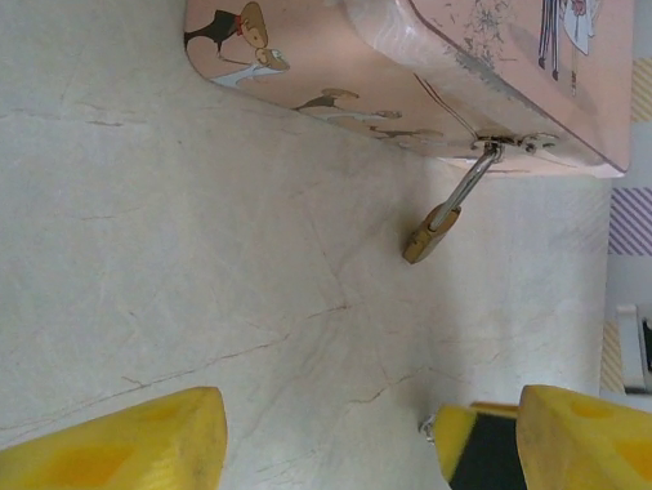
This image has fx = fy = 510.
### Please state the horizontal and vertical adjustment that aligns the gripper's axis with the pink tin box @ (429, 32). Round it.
1 centimetre right; 6 centimetres up

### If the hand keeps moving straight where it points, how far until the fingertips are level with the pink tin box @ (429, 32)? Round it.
6 centimetres

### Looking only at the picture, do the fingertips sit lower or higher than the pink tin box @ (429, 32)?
lower

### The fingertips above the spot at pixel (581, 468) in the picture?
yes

